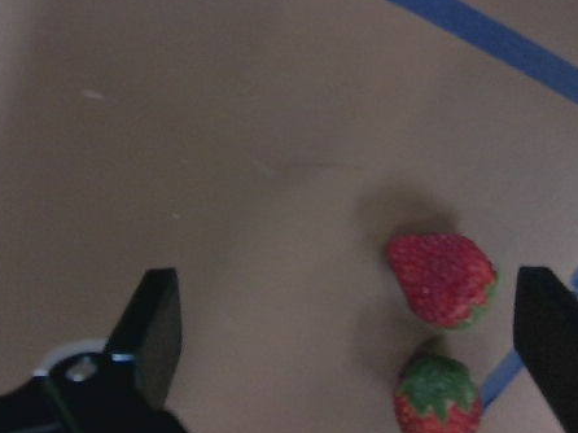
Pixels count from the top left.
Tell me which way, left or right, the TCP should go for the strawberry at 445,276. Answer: Right, no doubt.
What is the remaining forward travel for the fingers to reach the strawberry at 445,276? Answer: Something like 3.5 centimetres.
